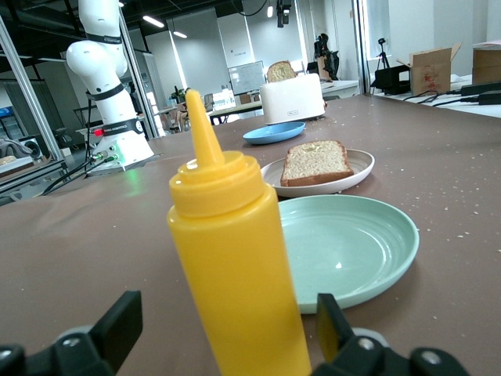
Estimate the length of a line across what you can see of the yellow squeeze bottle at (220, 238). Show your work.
True span ≈ 4.3 cm
Edges: (176, 247), (280, 226)
Apparent span = sqrt((280 - 176)^2 + (247 - 226)^2) = 106 px
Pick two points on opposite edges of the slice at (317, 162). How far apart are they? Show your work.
True span ≈ 10.8 cm
Edges: (284, 168), (347, 157)
Apparent span = sqrt((347 - 284)^2 + (168 - 157)^2) = 64 px
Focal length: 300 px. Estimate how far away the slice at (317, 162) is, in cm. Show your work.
Distance from the camera = focal length * true span / apparent span = 300 * 10.8 / 64 = 50.6 cm
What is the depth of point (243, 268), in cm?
11.6
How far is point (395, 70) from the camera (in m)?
1.340
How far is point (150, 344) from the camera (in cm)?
24.4
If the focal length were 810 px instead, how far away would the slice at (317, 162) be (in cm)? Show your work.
Distance from the camera = focal length * true span / apparent span = 810 * 10.8 / 64 = 136.7 cm
